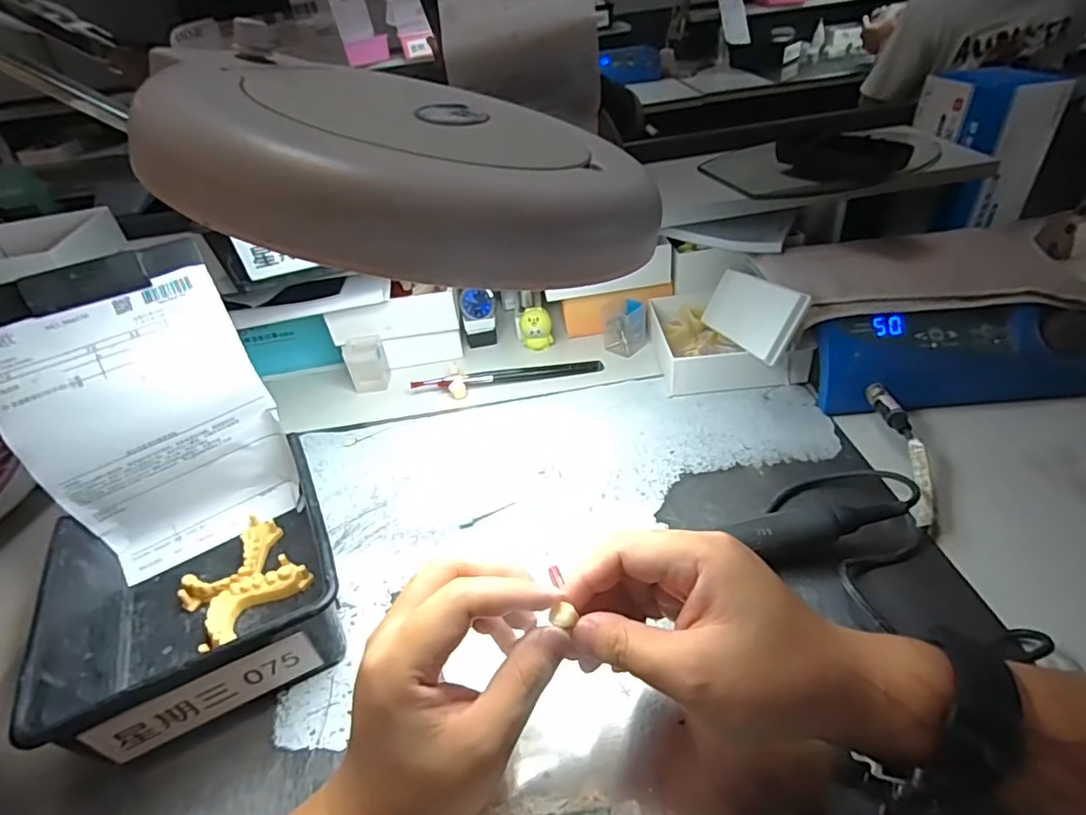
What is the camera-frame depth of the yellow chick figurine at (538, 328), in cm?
61.6
